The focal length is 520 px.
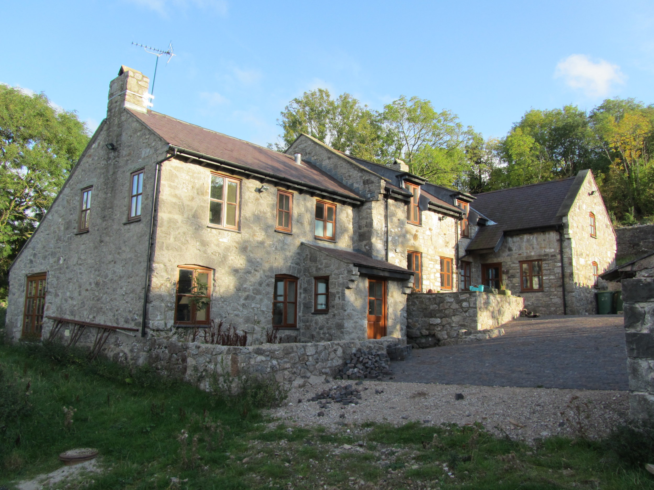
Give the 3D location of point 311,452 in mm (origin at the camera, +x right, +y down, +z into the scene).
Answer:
(-221, 2995, 7492)

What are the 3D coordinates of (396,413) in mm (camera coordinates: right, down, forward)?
(1215, 2931, 9055)

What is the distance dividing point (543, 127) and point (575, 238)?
2577cm

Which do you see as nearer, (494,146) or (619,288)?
(619,288)

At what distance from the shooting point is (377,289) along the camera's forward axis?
17.7m

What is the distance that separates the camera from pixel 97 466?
7848 mm

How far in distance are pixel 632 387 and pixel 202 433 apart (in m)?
6.37

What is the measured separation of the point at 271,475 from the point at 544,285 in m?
21.0

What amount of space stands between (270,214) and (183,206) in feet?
10.2

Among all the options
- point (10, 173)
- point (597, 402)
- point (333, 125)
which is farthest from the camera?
point (333, 125)

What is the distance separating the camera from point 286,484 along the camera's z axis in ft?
21.7

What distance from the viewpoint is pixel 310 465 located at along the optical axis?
280 inches

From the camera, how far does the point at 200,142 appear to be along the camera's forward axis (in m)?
16.7

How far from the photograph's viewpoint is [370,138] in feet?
125

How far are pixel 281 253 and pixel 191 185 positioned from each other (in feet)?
12.3

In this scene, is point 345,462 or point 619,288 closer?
point 345,462

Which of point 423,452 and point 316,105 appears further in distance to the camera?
point 316,105

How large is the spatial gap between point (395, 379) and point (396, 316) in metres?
5.91

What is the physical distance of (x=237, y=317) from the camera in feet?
50.8

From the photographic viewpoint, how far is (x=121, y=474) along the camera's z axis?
24.5 feet

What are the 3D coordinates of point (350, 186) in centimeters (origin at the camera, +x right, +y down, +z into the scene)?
(97, -236, 2095)

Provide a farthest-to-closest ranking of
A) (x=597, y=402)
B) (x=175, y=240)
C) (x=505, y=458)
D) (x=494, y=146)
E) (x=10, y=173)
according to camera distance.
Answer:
(x=494, y=146), (x=10, y=173), (x=175, y=240), (x=597, y=402), (x=505, y=458)

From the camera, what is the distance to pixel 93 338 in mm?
15375
